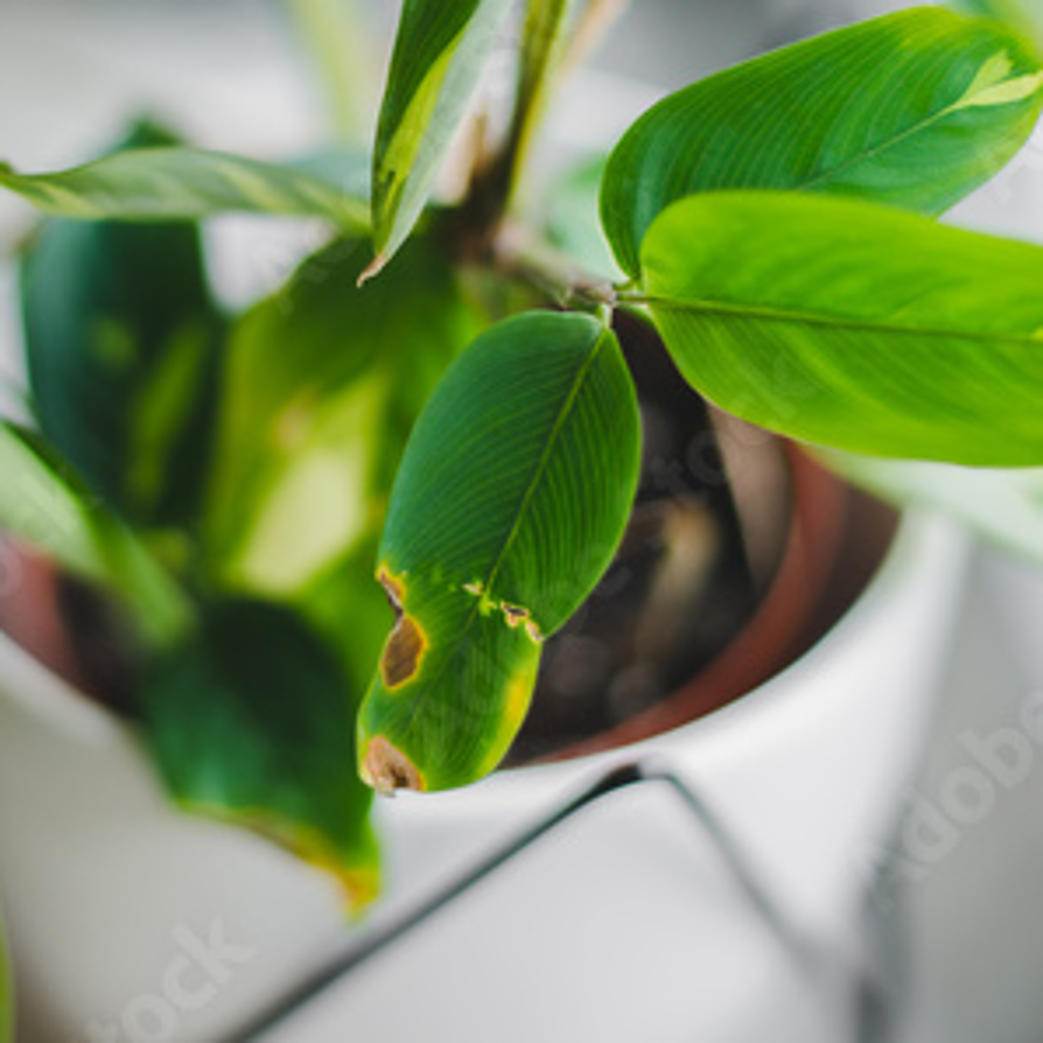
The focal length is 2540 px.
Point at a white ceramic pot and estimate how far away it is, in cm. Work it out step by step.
Location: (491, 957)
Edges: (8, 904), (869, 862)
Span in pixels = √((869 − 8)² + (904 − 862)²) = 862 px
True span ≈ 14.4 cm
Distance from the camera = focal length × true span ÷ span in pixels = 2540 × 14.4 ÷ 862 = 42.4 cm
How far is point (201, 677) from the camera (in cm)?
41.0
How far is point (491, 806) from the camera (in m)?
0.393
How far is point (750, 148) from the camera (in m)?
0.342
